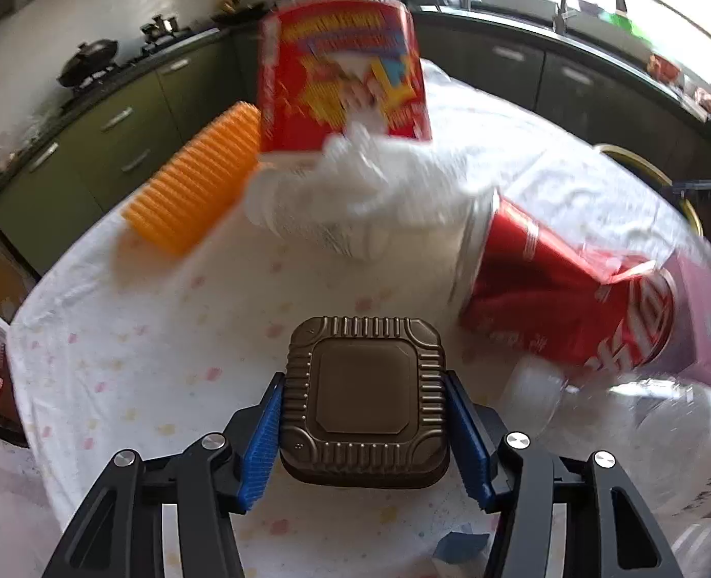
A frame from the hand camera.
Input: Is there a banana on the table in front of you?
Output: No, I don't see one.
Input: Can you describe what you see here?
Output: My gripper is around a brown ridged square container above a table with a spotted white cloth, with a crushed red can, clear plastic items, an orange ridged object and a red package around it, and kitchen cabinets behind.
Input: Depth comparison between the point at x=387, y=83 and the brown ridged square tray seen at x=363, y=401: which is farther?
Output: The point at x=387, y=83
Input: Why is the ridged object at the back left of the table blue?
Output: It isn't blue; it's orange.
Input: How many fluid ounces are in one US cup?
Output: There are 8 US fluid ounces in one US cup.
